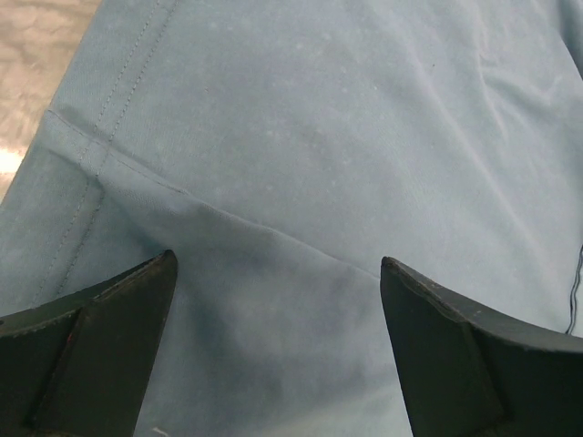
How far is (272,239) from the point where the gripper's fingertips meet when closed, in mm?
27

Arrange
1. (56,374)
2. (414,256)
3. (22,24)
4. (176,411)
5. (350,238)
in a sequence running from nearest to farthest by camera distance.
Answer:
(56,374)
(22,24)
(176,411)
(350,238)
(414,256)

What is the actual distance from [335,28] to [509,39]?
16.2cm

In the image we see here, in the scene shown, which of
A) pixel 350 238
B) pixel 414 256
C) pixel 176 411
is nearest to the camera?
pixel 176 411

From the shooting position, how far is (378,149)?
0.685 feet

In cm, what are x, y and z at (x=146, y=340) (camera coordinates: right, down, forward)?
(-4.9, 4.1, 12.0)

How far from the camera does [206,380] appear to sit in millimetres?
163

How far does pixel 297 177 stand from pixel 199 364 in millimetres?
100

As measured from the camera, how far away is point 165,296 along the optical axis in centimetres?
13.8

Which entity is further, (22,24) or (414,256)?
(414,256)

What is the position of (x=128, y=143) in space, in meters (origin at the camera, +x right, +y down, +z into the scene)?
(-0.067, -0.032, 0.147)

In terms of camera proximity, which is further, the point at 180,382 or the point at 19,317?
the point at 180,382

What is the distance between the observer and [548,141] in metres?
0.294

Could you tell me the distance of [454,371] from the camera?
81mm

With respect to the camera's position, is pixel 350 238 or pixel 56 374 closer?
pixel 56 374

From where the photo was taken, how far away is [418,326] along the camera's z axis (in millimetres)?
103

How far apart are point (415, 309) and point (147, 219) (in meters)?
0.111

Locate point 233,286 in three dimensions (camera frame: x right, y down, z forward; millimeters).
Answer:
(-27, 31, 169)

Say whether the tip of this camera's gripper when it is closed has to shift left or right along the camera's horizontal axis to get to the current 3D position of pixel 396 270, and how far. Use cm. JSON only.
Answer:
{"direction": "right", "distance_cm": 4.4}

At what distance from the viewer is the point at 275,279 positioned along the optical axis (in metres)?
0.178

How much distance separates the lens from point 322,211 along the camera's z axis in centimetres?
18.8

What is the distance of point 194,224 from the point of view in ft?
0.518

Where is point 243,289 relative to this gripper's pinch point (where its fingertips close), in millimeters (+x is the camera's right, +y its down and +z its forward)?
(-16, 15, 21)

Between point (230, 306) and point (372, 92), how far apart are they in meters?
0.143

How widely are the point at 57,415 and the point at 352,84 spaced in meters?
0.191

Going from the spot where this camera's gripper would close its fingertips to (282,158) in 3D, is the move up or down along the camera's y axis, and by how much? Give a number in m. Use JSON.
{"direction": "up", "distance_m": 0.049}
